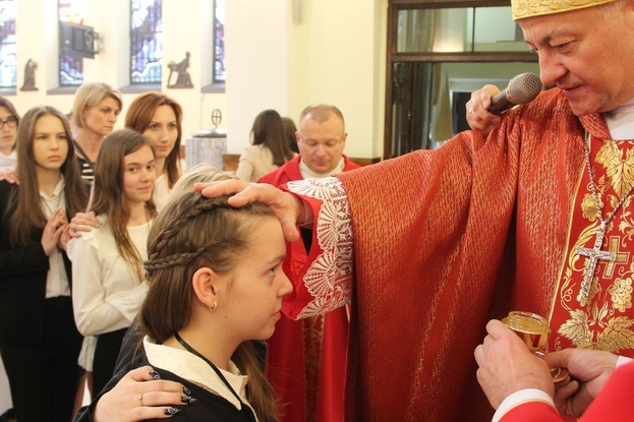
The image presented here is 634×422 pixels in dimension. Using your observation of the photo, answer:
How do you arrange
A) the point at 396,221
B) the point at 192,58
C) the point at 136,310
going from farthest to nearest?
the point at 192,58 > the point at 136,310 > the point at 396,221

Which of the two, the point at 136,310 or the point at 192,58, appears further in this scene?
the point at 192,58

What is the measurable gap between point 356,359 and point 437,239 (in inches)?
15.1

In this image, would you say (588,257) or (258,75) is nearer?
(588,257)

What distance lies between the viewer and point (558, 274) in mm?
1608

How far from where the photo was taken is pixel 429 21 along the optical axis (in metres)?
6.72

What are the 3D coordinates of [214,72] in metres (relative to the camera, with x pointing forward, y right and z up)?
(12.24, -1.81, 2.43)

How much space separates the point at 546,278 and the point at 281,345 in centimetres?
128

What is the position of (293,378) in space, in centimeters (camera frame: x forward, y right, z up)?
(271, -9, -66)

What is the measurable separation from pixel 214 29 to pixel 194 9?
477mm

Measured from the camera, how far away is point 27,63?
1322cm

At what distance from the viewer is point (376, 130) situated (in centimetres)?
670

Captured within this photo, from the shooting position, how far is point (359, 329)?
1.78 metres

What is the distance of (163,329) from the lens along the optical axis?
5.01ft

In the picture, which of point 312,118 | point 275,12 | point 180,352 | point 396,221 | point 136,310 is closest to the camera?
point 180,352

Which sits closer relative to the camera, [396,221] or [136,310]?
[396,221]

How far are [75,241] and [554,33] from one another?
6.66ft

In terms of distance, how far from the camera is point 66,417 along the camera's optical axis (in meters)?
3.15

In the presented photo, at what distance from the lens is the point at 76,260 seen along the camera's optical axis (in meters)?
2.77

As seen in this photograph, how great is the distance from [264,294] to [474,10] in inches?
224

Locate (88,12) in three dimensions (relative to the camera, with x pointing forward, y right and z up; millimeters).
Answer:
(12738, -4207, 3645)

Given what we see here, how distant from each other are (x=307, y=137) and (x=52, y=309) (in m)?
1.67

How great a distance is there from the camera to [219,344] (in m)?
1.52
